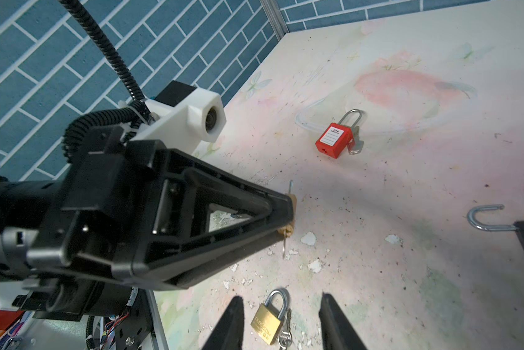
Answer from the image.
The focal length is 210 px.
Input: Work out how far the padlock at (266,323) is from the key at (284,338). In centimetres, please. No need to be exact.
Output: Just about 3 cm.
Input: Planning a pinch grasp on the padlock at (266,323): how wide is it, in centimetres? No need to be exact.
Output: 3 cm
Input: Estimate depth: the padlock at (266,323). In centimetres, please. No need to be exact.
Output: Around 25 cm.
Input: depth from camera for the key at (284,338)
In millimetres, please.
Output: Maybe 240 mm.
